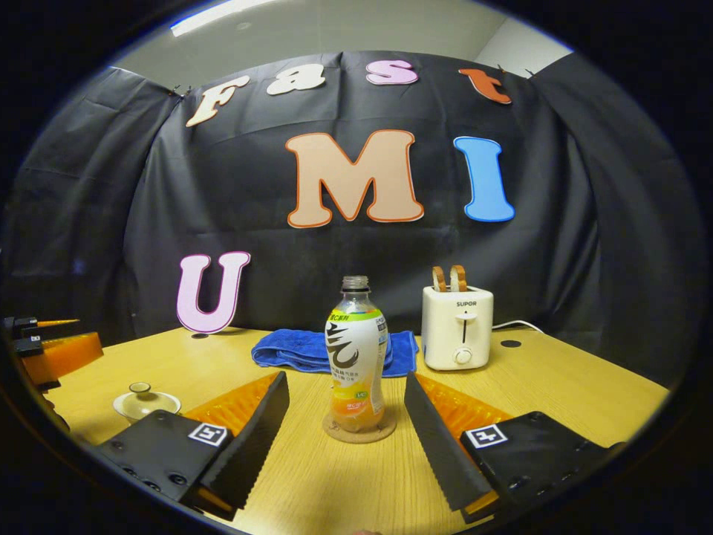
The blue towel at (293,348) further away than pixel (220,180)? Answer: No
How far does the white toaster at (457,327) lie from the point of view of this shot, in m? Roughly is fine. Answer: The white toaster at (457,327) sits about 0.39m away.
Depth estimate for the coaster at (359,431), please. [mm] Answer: Around 230mm.
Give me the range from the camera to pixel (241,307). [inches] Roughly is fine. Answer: Roughly 27in.
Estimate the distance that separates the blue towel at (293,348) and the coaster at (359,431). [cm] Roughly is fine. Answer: I get 32cm.
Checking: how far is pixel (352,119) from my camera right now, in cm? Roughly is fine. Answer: It's 65cm away.
